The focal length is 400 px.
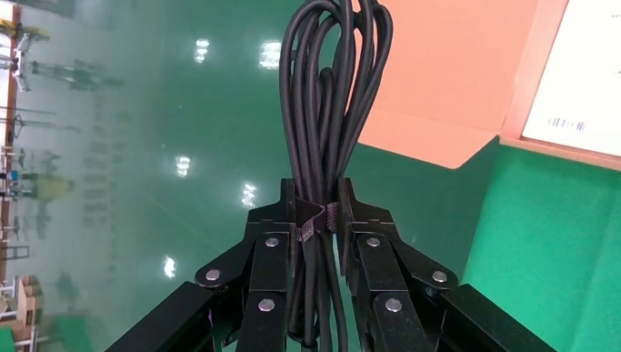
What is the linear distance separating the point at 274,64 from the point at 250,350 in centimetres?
62.4

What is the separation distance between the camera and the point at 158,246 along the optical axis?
0.995m

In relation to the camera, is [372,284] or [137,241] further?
[137,241]

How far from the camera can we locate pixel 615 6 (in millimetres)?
362

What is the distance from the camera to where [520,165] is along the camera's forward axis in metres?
0.418

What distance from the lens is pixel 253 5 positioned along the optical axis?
0.700 metres

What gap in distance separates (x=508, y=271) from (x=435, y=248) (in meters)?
0.083

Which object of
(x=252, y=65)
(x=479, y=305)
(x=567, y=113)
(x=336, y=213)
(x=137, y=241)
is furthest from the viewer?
(x=137, y=241)

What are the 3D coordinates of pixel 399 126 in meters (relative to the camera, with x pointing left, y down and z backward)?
(-0.103, -0.057, -0.465)

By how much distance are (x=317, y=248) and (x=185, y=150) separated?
78.5cm

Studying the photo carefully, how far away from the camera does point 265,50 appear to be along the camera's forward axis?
68.0 cm

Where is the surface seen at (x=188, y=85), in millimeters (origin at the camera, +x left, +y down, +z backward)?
(270, -201, -868)

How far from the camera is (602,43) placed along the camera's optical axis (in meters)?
0.368

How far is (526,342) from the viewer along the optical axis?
0.285ft

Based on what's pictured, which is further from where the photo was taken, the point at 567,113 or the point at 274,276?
the point at 567,113

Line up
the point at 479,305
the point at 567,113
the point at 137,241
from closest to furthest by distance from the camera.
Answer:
the point at 479,305 < the point at 567,113 < the point at 137,241

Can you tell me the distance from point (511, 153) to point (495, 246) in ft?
0.332

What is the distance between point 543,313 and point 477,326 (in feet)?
1.257

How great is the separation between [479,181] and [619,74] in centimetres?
15.5

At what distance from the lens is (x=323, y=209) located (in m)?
0.156

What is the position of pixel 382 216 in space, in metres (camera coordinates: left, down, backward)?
(-0.025, 0.015, -0.142)

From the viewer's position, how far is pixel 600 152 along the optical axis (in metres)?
0.369

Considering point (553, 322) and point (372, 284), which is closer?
point (372, 284)
